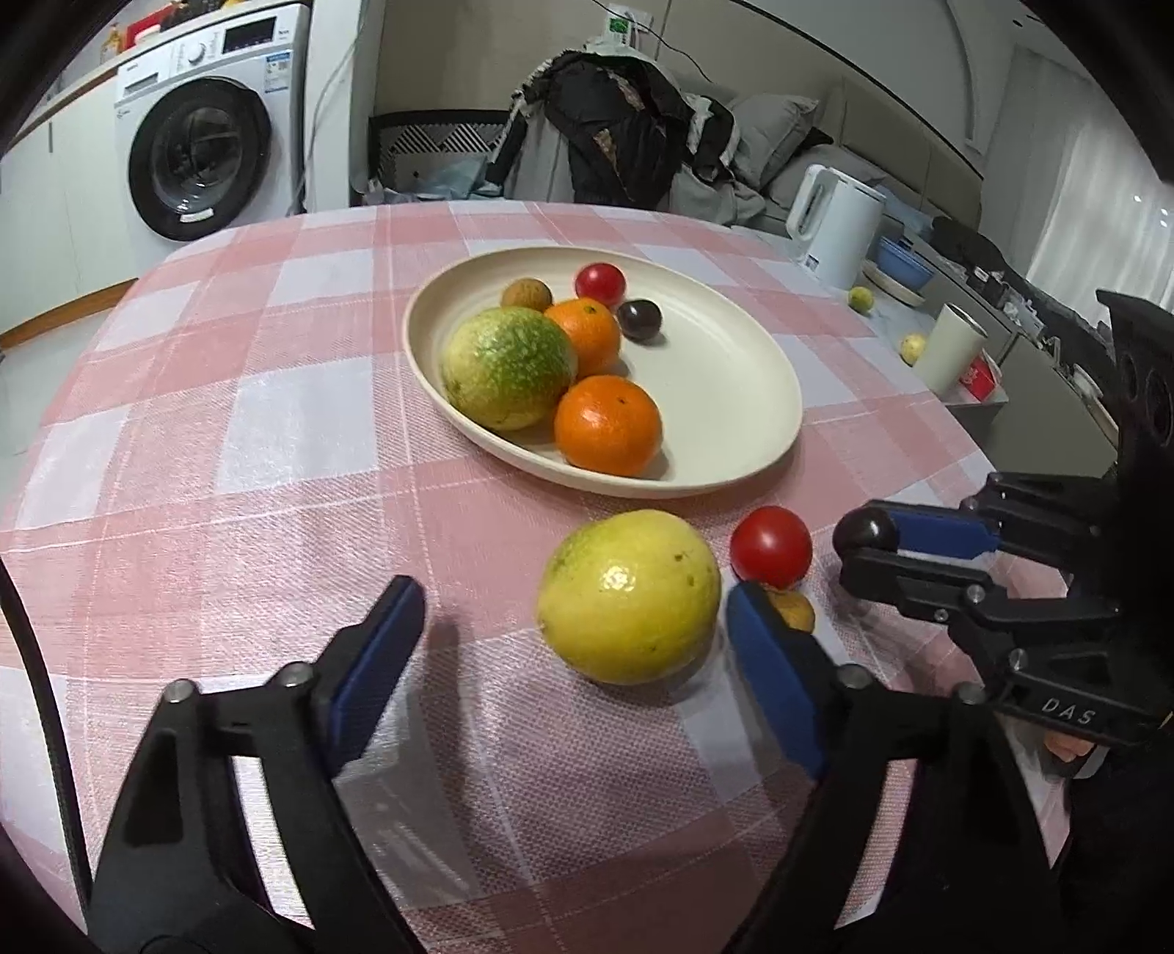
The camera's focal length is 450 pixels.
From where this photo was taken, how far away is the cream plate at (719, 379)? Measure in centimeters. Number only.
23.7

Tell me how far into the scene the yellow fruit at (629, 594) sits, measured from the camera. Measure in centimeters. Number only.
9.8

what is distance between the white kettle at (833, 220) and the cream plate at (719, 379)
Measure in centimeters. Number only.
69.9

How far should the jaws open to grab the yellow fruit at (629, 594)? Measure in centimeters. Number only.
4.6

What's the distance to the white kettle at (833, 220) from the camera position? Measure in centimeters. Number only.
65.0

